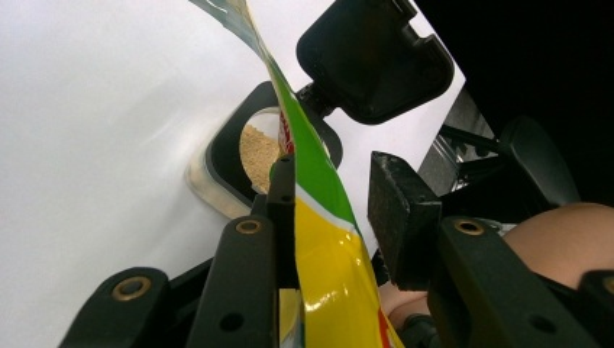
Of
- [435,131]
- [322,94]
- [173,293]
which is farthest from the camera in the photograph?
[435,131]

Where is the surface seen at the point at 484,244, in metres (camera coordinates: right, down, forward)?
(0.039, 0.015, 0.069)

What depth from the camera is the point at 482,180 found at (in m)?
0.457

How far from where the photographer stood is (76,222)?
19.9cm

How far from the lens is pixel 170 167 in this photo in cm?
23.3

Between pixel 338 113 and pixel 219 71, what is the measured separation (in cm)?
12.3

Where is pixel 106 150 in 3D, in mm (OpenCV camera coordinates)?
(-137, -17, 213)

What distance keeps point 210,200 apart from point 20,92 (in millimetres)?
133

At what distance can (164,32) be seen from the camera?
24.4cm

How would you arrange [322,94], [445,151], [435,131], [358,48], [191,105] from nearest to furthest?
1. [358,48]
2. [322,94]
3. [191,105]
4. [435,131]
5. [445,151]

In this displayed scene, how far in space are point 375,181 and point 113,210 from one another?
0.615 feet

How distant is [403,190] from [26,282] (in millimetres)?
223

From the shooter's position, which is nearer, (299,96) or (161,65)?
(299,96)

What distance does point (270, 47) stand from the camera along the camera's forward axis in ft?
0.955

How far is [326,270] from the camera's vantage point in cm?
7.4

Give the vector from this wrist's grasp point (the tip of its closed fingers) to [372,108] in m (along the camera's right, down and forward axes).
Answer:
(0.031, -0.043, 0.083)

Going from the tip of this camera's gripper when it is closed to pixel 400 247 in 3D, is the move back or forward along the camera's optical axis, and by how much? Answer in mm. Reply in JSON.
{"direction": "back", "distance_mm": 29}

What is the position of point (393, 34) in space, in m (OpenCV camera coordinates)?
(0.043, -0.069, 0.155)

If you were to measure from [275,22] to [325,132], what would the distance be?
0.502 ft

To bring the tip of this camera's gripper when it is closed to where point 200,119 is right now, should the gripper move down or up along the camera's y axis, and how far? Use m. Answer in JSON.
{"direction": "up", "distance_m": 0.045}

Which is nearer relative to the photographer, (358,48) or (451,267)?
(451,267)

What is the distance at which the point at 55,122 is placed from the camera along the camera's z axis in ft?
0.659

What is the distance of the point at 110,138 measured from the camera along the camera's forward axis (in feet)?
0.707

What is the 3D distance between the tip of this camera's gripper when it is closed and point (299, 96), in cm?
10.9

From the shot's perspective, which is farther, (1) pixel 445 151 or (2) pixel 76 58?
(1) pixel 445 151

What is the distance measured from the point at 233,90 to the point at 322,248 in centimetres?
22.0

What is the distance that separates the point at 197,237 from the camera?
0.775ft
